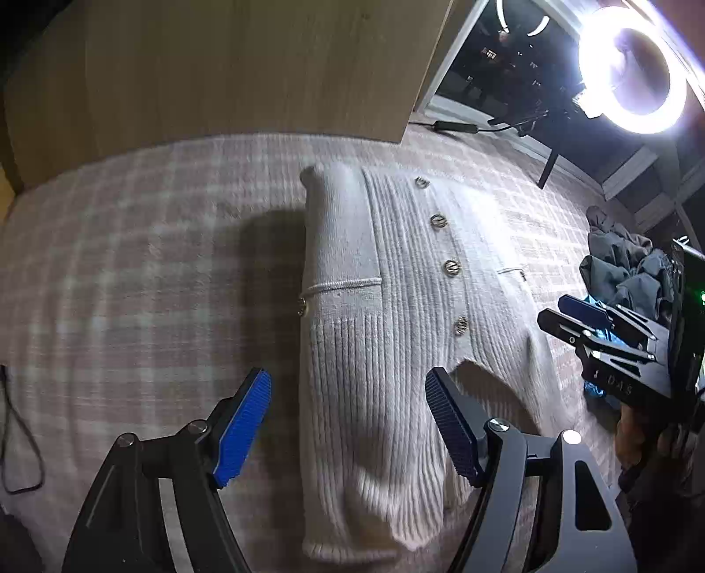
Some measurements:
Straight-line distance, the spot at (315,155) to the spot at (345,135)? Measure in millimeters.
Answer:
~72 mm
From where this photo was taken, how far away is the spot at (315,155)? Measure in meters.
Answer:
~0.314 m
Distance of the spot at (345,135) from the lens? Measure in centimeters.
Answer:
~34.4 cm
